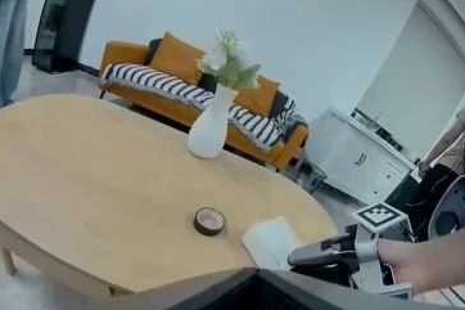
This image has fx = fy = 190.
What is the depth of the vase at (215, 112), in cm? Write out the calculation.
Actual size ≈ 19.4 cm
Endpoints: (200, 157), (224, 87)
Apparent size = √((224 - 200)² + (157 - 87)²) = 74 px
Depth = focal length · actual size / apparent size = 190 · 19.4 / 74 = 49.8 cm
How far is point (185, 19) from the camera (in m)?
1.49
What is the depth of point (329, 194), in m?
2.04
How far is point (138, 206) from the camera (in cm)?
30.5
